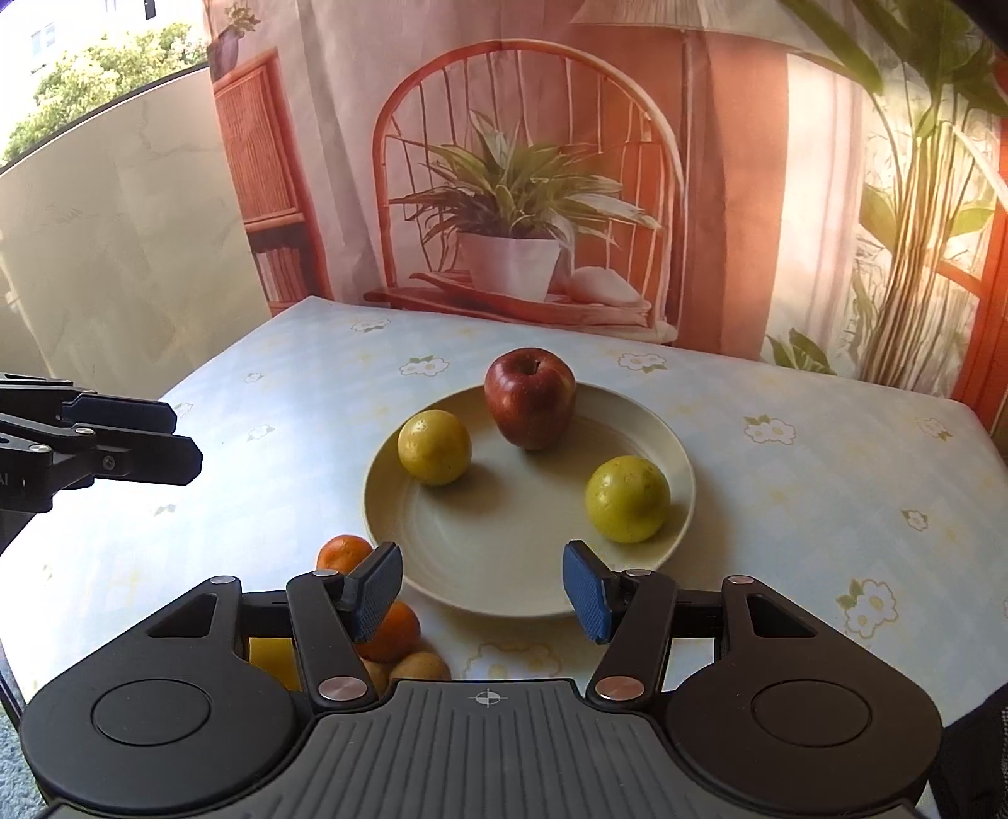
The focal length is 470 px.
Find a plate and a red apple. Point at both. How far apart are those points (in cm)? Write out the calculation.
Plate: at (684, 498), depth: about 24.3 cm
Red apple: at (531, 397), depth: about 28.6 cm
Offset across the image: about 10.1 cm
Depth offset = 28.6 - 24.3 = 4.3 cm
Straight-line distance = sqrt(offset across the image^2 + depth offset^2) = sqrt(10.1^2 + 4.3^2) = 11.0 cm
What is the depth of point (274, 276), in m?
0.756
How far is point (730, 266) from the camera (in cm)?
45.0
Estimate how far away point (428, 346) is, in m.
0.468
